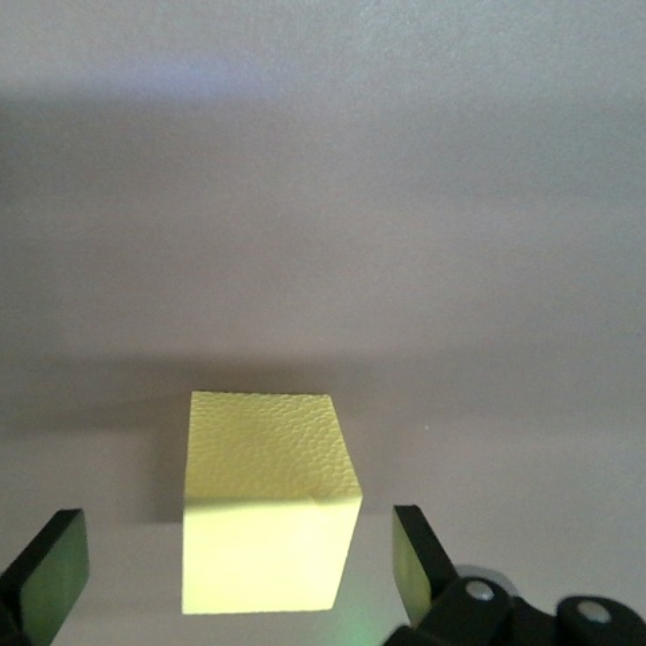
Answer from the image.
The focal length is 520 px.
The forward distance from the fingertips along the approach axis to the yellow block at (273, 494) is 1cm.
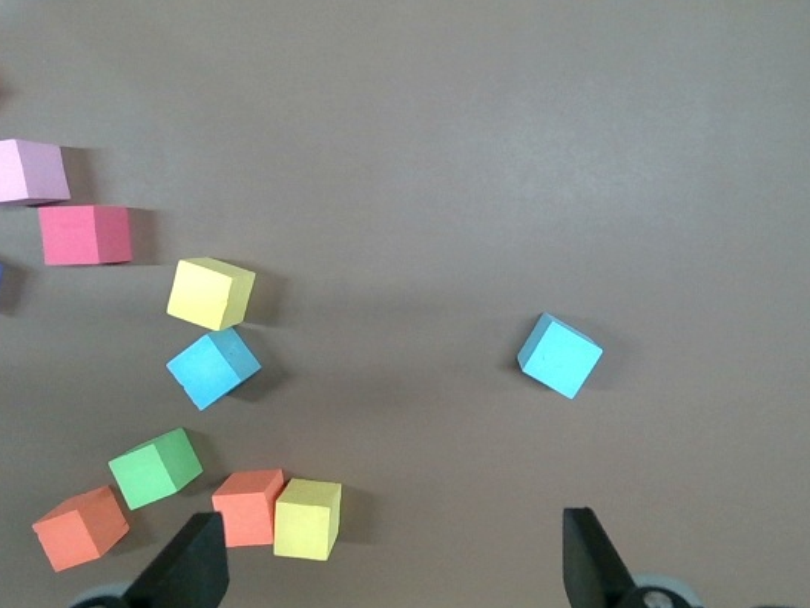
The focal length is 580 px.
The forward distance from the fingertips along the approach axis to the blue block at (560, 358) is 40cm.
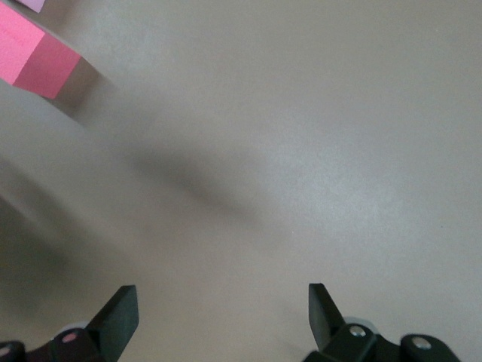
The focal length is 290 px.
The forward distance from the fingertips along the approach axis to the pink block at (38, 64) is 14cm.
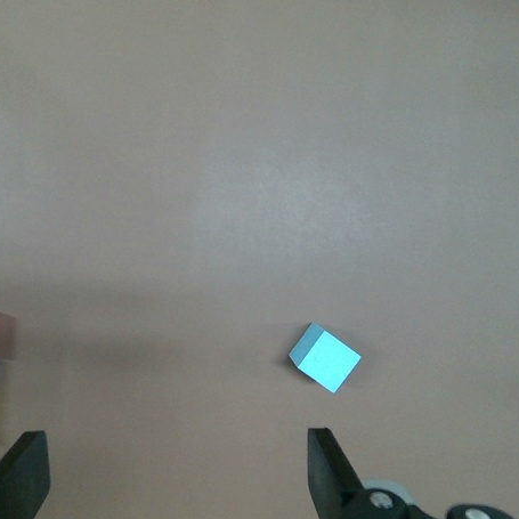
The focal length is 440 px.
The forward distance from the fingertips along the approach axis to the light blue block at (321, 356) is 38cm.
